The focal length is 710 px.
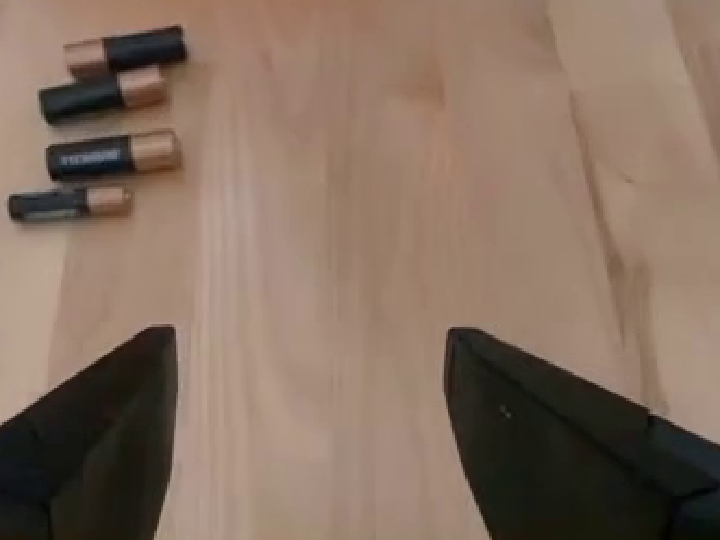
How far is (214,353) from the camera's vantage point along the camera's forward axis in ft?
0.773

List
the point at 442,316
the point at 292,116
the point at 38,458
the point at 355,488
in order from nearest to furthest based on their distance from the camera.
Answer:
the point at 38,458 < the point at 355,488 < the point at 442,316 < the point at 292,116

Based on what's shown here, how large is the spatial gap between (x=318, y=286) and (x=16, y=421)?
182 mm

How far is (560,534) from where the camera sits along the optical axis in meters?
0.080

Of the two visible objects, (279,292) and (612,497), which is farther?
(279,292)

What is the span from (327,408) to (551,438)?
155 mm

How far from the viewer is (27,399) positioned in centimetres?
22.4

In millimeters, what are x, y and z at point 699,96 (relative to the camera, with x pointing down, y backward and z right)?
(-68, -292, 131)

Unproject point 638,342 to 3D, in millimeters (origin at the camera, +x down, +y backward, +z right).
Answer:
(24, -247, 90)

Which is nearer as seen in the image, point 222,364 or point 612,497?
point 612,497

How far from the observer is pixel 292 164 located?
26.9 centimetres

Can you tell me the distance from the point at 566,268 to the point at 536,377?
0.574ft

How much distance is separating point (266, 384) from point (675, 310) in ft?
0.458

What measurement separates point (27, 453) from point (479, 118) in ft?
0.807

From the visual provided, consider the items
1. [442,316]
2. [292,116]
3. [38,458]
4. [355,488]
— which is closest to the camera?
[38,458]

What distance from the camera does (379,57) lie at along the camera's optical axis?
29.3 cm

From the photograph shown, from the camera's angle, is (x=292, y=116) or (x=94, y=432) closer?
(x=94, y=432)

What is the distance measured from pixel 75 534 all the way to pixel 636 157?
262 millimetres

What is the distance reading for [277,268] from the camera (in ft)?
0.822

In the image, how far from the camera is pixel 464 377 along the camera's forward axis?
10.4cm

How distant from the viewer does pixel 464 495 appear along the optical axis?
22.3 cm

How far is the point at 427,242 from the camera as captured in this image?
25.8cm

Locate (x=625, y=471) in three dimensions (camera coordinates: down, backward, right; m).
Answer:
(0.018, -0.069, 0.024)
